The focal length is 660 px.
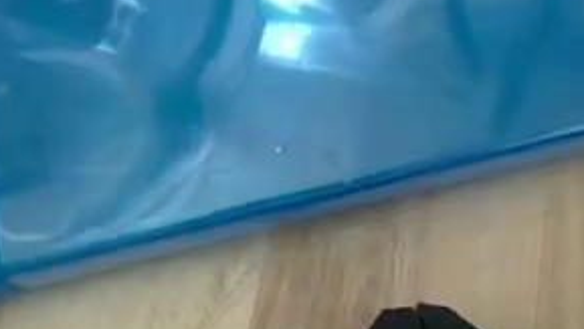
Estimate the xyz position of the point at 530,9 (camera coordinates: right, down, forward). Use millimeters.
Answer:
(43, -28, 116)

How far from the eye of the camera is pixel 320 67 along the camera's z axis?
11.8cm

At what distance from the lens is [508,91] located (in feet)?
0.364

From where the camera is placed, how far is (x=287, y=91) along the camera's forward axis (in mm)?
117

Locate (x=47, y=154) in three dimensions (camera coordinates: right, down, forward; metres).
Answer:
(-0.042, -0.002, 0.117)

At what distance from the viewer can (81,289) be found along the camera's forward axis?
114 mm

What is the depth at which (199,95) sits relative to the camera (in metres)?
0.119

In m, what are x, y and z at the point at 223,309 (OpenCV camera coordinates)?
(-0.011, 0.025, 0.110)

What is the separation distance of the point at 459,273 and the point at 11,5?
3.79 inches

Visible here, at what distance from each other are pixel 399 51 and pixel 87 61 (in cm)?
5.6

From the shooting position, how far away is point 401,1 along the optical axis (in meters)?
0.121

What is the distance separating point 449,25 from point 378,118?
22 mm

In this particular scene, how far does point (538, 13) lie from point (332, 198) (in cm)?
5.0

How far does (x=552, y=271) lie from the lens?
0.105 m

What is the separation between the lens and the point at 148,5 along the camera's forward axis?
0.127 meters

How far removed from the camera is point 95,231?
11.0 centimetres

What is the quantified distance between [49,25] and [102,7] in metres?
0.010
